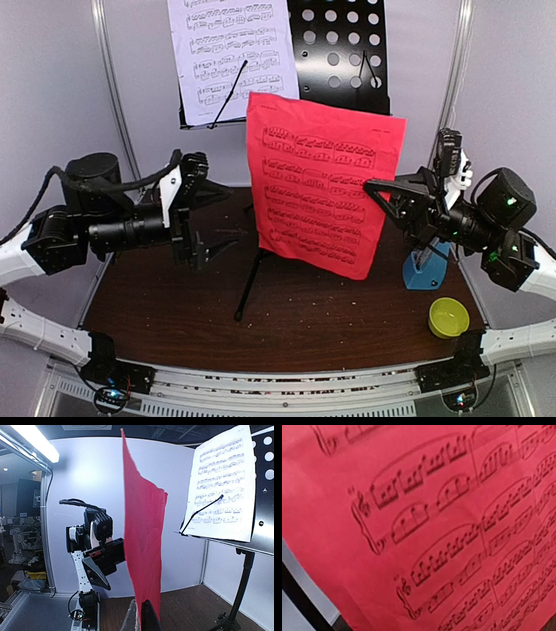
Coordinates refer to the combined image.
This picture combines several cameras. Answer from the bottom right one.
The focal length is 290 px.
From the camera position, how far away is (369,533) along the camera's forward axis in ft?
0.383

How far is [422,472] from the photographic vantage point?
0.124 metres

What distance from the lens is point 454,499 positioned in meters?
0.139

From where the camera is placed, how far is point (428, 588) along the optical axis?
0.144m

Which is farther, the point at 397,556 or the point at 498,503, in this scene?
the point at 498,503

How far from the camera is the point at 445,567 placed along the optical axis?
146mm

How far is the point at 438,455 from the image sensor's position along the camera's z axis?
12.6 cm

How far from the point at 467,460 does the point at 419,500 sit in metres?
0.033

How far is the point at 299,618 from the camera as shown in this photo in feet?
2.308

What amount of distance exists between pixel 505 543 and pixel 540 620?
0.346 feet

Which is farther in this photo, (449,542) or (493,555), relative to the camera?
(493,555)

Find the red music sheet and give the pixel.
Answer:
(444, 494)

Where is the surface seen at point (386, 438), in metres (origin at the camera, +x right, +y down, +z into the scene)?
(-0.013, -0.034, 0.110)

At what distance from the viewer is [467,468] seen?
138mm

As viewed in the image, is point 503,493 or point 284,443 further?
point 503,493

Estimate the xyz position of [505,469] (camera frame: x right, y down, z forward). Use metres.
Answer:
(0.047, -0.033, 0.156)

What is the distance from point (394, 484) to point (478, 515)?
0.181 feet

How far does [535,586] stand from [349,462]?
0.170 metres
